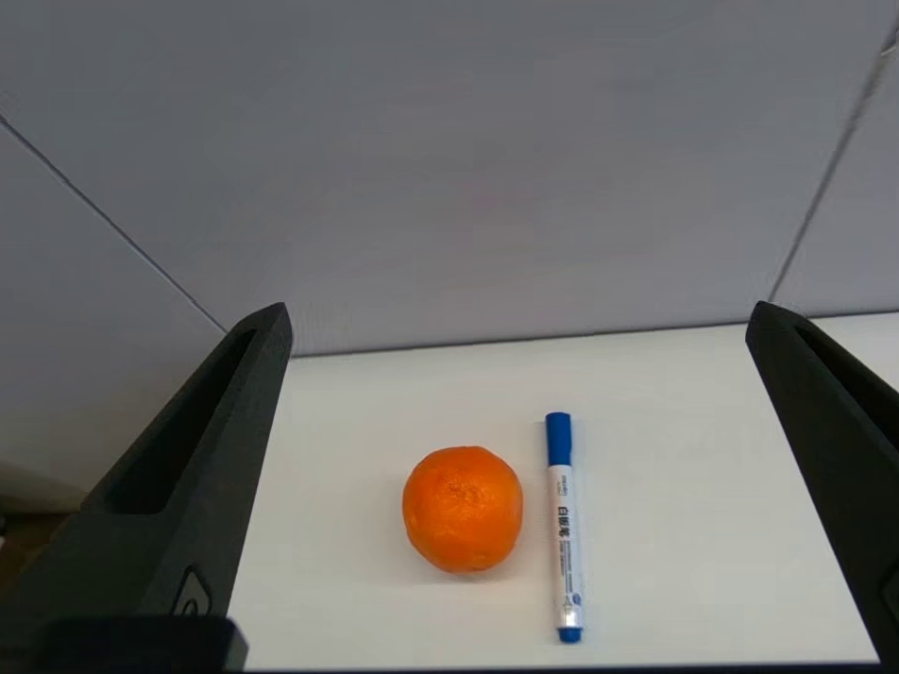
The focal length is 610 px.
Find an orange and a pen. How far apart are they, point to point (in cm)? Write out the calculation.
Orange: at (462, 494), depth ≈ 35.5 cm
Pen: at (568, 567), depth ≈ 37.9 cm
Difference in the image plane ≈ 8.3 cm
Depth difference = 37.9 - 35.5 = 2.4 cm
Straight-line distance = sqrt(difference in the image plane^2 + depth difference^2) = sqrt(8.3^2 + 2.4^2) = 8.6 cm
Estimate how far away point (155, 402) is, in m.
0.585
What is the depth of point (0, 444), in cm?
69.7
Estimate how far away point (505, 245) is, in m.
0.377
